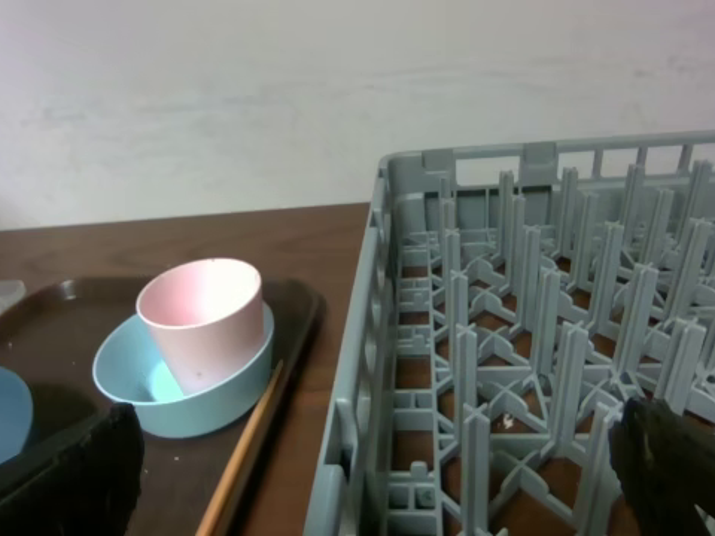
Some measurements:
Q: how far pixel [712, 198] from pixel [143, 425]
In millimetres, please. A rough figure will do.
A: Approx. 457 mm.
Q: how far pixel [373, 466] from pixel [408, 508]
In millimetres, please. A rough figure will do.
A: Approx. 37 mm.
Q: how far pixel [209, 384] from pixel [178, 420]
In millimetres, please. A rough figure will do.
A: Approx. 28 mm.
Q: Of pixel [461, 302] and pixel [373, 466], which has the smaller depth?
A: Pixel [373, 466].
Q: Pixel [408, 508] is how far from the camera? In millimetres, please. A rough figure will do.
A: Approx. 243 mm.
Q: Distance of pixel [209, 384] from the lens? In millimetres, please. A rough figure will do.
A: Approx. 314 mm.
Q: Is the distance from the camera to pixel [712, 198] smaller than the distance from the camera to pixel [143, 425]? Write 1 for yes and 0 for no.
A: 0
